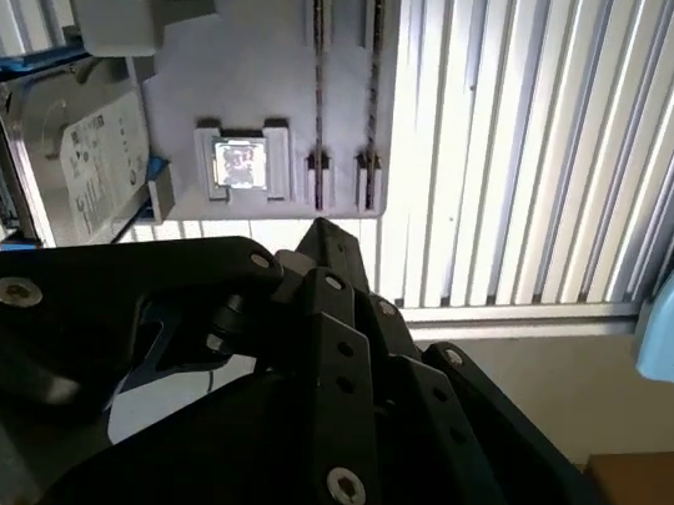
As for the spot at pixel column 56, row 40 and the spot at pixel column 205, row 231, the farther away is the spot at pixel column 205, row 231.
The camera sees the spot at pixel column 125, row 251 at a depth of 9.1 cm.
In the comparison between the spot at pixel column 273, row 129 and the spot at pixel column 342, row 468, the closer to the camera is the spot at pixel column 342, row 468.
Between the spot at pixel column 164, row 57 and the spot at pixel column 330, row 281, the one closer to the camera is the spot at pixel column 330, row 281.
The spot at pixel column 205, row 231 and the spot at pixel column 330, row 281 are 28.7 cm apart.
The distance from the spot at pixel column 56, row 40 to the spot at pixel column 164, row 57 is 7.3 cm.
